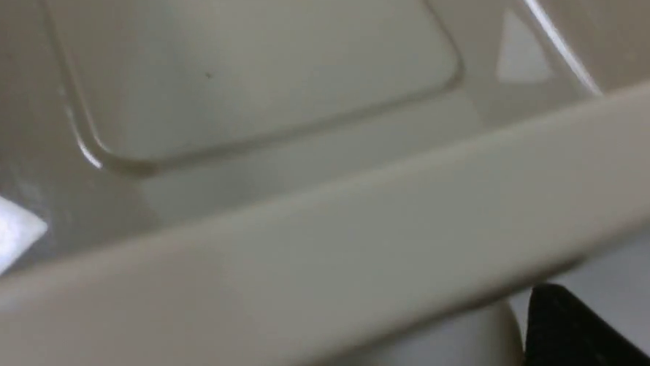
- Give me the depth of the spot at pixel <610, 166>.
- 6.7cm
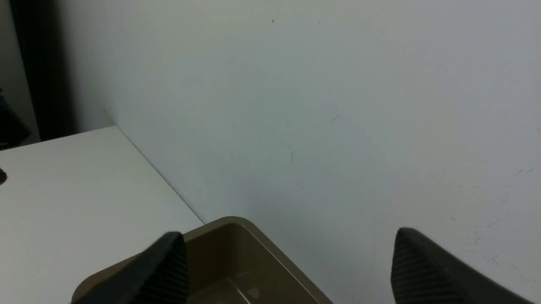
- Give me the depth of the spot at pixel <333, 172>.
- 38.7cm
